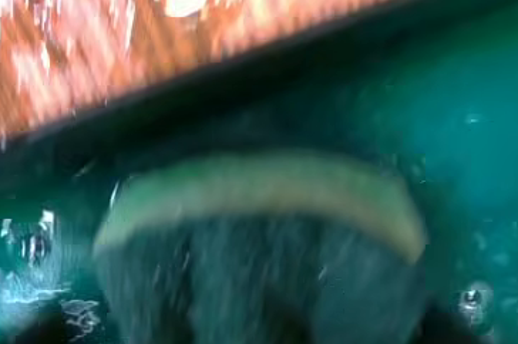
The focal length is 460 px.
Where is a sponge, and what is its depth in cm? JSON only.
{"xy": [258, 276], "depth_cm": 7.3}
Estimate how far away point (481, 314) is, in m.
0.099
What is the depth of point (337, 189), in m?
0.078
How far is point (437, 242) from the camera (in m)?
0.095
